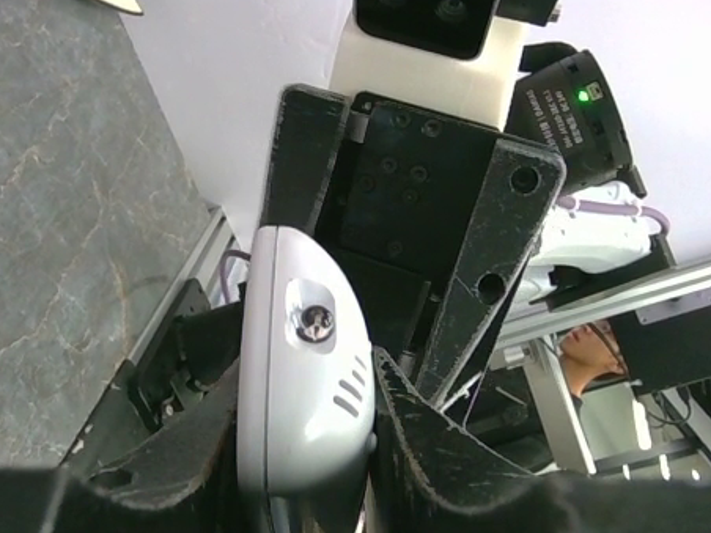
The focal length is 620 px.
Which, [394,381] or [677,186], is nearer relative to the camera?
[394,381]

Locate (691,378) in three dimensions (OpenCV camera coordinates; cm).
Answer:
(51.1, 17.1, 95.6)

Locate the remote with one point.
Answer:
[304,357]

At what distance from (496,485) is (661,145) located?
804 millimetres

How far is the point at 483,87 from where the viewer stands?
0.621ft

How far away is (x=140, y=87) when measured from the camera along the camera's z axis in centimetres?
65.4

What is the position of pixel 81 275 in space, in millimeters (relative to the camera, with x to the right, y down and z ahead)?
(-192, 7, 421)

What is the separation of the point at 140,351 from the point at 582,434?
828mm

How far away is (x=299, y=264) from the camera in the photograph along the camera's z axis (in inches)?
3.63

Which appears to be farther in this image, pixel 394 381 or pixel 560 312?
pixel 560 312

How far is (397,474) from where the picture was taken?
0.077 meters

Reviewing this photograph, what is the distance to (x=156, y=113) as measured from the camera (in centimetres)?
67.2

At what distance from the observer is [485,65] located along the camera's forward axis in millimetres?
188

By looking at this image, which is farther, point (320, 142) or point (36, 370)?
point (36, 370)

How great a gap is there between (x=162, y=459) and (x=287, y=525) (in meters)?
0.019

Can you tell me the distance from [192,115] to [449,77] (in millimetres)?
602

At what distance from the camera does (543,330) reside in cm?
86.7

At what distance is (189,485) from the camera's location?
0.068m
